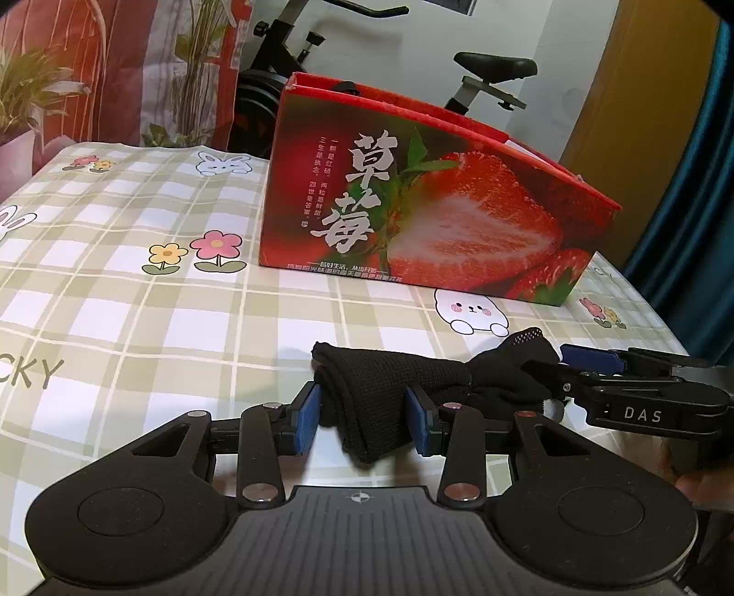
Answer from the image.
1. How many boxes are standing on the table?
One box.
2. Find the depth of the point at (308, 194). Answer in millimetres.
209
3. Next: the point seen at (367, 394) or the point at (341, 201), which is closer to the camera?
point seen at (367, 394)
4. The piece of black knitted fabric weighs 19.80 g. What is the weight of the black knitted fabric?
19.80 g
5. Q: distance between the point seen at (367, 394) and the point at (294, 43) (millimetres)?
1089
6. Please report how much more distance separates the camera from the point at (247, 223) than from the point at (484, 180). Answer in millimetres.
64
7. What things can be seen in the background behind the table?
An exercise bike, a white wall, a brown panel, a blue-green curtain and a reddish area with plants.
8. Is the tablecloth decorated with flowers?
Yes, it has cartoon flowers printed on it.
